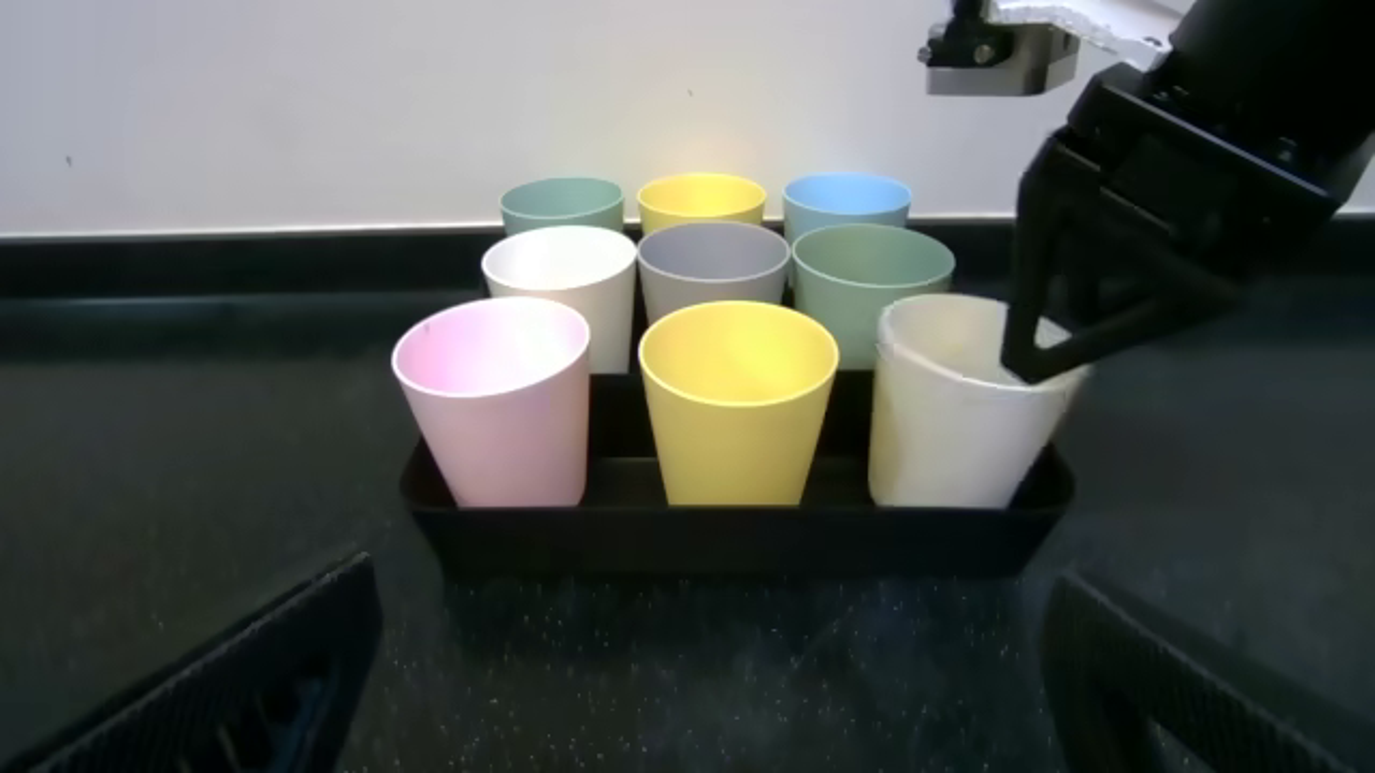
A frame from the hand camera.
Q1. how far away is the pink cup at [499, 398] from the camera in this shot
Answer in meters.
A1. I'd estimate 0.241 meters.

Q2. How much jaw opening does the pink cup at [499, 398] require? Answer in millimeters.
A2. About 67 millimeters across.

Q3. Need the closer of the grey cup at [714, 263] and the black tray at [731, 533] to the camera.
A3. The black tray is nearer the lens.

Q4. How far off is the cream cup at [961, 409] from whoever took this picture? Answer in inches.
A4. That's 9.4 inches.

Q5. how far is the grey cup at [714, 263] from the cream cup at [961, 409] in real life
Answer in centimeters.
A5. Looks like 17.0 centimeters.

